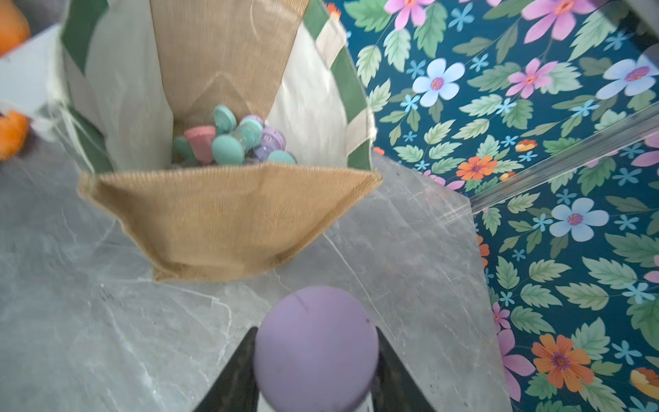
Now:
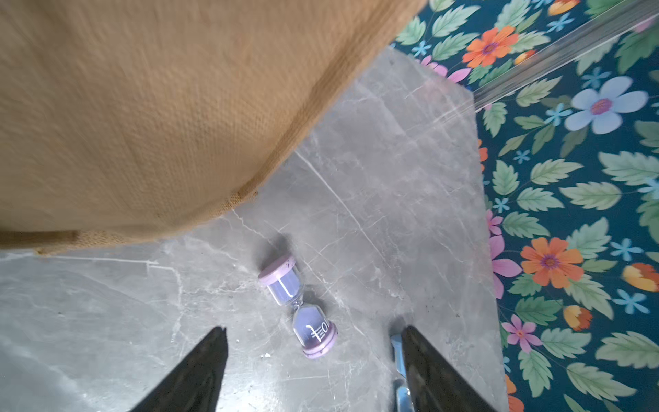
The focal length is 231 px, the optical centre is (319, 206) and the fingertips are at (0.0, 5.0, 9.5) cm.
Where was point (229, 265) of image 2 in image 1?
[265, 311]
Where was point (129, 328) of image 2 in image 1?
[192, 345]
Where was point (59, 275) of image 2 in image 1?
[161, 297]
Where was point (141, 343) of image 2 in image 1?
[197, 359]
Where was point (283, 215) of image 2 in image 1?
[308, 278]
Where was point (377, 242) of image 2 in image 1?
[383, 313]
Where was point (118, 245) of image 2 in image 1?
[198, 282]
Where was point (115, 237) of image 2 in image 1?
[201, 275]
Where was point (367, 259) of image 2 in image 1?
[374, 326]
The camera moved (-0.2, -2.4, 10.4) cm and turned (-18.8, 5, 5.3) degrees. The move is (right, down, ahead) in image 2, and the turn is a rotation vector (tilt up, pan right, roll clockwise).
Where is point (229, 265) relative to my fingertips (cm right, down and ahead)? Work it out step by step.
Match in image 1: (265, 311)
Lens distortion: small, but non-square pixels can throw off triangulation
Depth by eye: about 25.2 cm
Right of the camera: about -9.8 cm
Down from the camera: about 6.0 cm
Offset = (right, down, depth) - fingertips = (-9.8, 6.0, 25.2) - (0.0, 5.0, 9.5) = (-9.8, 1.0, 15.7) cm
Between the fingers? no
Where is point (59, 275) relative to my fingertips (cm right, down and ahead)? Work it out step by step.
Match in image 1: (161, 297)
Lens distortion: small
With the camera's turn undone = (161, 297) rotated by (18.8, -5, -5.3) degrees = (150, 234)
Disparity in x = 150 - 59 = 91 px
Pixels from centre = 150 - 319 = -169 px
Depth = (focal length * move right - pixels from centre * move ahead) / disparity = (231 * (-0.2) - (-169) * 10.4) / 91 = (-46.2 - (-1757.6)) / 91 = 1711.4 / 91 = 18.8 cm
Right of the camera: about -21.3 cm
Down from the camera: about 5.3 cm
Offset = (right, down, depth) - fingertips = (-21.3, 5.3, 18.8) - (0.0, 5.0, 9.5) = (-21.3, 0.3, 9.3) cm
Between the fingers? no
